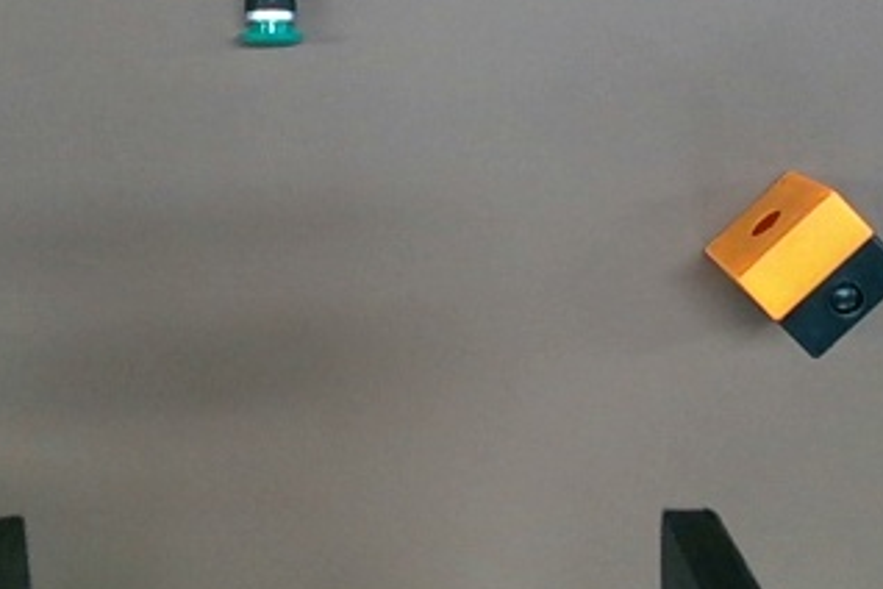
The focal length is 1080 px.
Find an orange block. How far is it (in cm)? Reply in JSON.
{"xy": [803, 231], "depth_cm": 58.0}
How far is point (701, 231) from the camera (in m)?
0.66
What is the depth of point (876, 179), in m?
0.65
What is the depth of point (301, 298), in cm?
66.4
